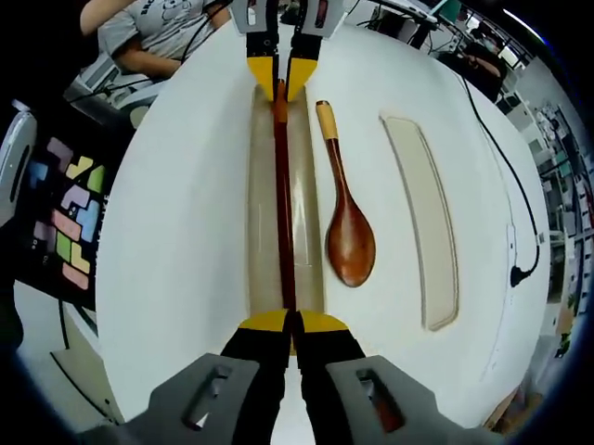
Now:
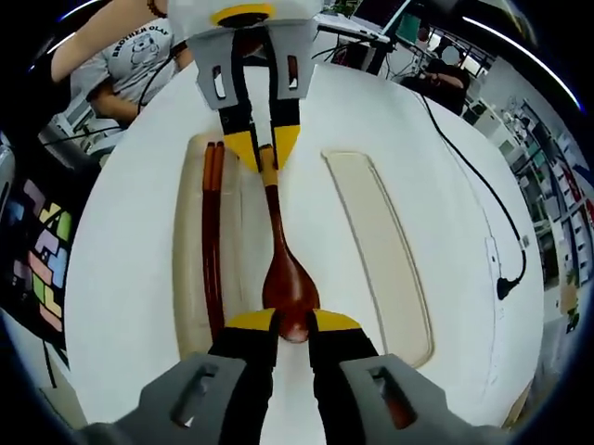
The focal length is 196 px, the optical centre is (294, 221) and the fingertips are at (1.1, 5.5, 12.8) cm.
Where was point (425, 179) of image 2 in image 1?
[463, 155]
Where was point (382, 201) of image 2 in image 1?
[430, 169]
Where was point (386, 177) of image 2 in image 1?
[433, 148]
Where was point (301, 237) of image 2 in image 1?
[362, 193]
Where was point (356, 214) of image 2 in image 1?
[410, 177]
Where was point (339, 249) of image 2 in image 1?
[394, 207]
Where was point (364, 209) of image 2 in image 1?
[416, 174]
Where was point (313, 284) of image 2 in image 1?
[371, 235]
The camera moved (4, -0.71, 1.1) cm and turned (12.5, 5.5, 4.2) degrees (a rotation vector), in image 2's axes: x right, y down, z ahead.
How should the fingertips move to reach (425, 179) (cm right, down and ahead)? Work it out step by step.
In image 1: (463, 155)
Lens distortion: too large to triangulate
Depth: about 21.7 cm
Right of the camera: about 17.6 cm
Down from the camera: about -5.7 cm
From the fingertips = (right, down, depth) - fingertips = (17.6, -5.7, 21.7) - (1.1, 5.5, 12.8) = (16.5, -11.2, 8.9) cm
Between the fingers? no
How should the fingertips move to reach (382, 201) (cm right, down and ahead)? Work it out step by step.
In image 1: (430, 169)
Lens distortion: too large to triangulate
Depth: about 18.6 cm
Right of the camera: about 9.0 cm
Down from the camera: about -2.0 cm
From the fingertips = (right, down, depth) - fingertips = (9.0, -2.0, 18.6) - (1.1, 5.5, 12.8) = (7.9, -7.5, 5.8) cm
Between the fingers? no
